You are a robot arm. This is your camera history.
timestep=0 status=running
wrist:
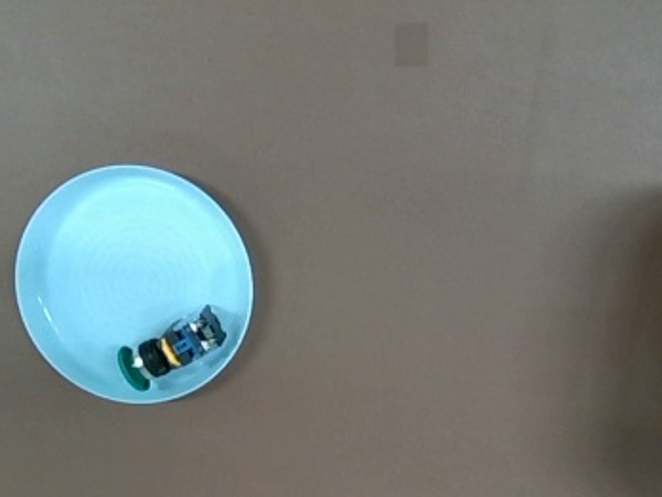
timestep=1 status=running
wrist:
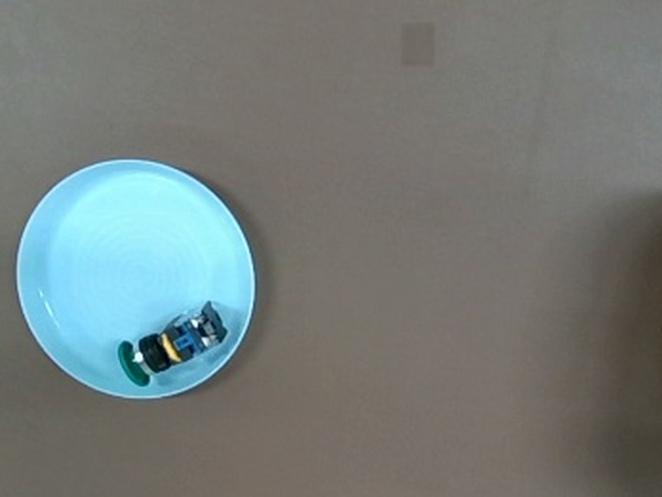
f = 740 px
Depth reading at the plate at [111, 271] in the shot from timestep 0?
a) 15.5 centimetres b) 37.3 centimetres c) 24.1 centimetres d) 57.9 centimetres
d
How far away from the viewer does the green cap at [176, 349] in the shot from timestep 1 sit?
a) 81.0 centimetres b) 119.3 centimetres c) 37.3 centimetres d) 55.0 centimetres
d
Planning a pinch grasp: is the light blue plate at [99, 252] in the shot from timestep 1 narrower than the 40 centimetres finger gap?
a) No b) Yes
b
